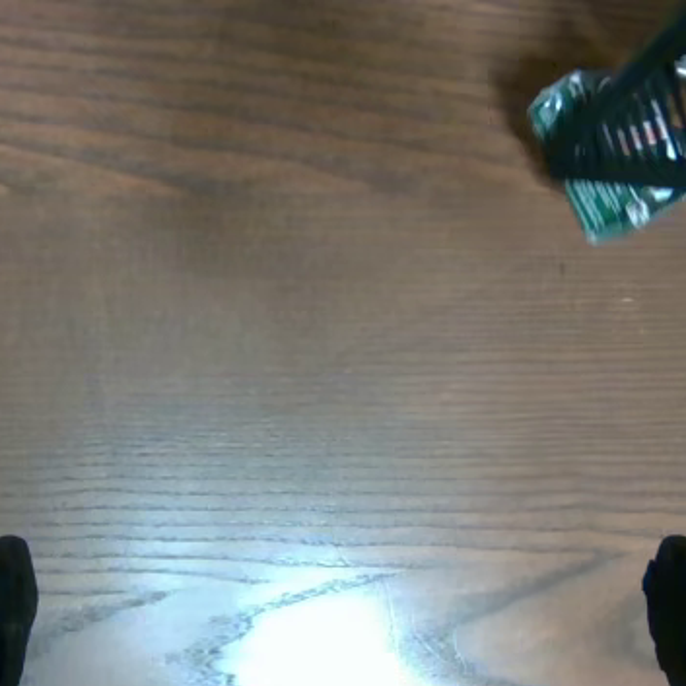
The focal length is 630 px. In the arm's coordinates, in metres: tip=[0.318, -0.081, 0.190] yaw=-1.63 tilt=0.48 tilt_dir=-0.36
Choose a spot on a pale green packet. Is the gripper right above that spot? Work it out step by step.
Pale green packet: pixel (615, 206)
Going straight down, the gripper lands at: (268, 423)
Offset right in the image ≈ 0.146 m
Offset up in the image ≈ 0.097 m
Image right, in the arm's axes = (cos(yaw), sin(yaw)) = (cos(-1.63), sin(-1.63)) = (-0.059, -0.998)
Image up, in the arm's axes = (-sin(yaw), cos(yaw)) = (0.998, -0.059)
Move = offset right × image right + offset up × image up = 0.146 × (-0.059, -0.998) + 0.097 × (0.998, -0.059) = (0.088, -0.151) m
Target = tip + move = (0.318, -0.081) + (0.088, -0.151) = (0.406, -0.232) m
Distance to move = √(0.088² + (-0.151)²) = 0.175 m
Lined up (within 0.02 m)? 0.175 ≥ 0.02, so no
